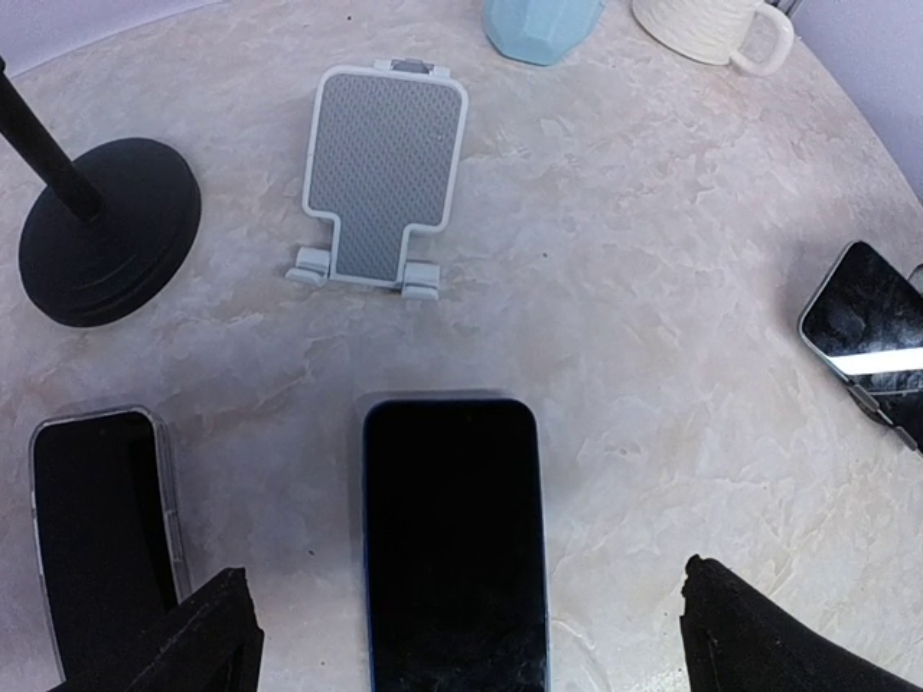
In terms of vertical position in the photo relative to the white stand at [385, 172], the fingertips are further down.
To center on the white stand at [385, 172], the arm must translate left.
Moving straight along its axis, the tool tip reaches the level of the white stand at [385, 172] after 15.7 cm.
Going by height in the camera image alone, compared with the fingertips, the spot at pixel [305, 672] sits lower.
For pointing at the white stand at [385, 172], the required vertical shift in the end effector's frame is up.
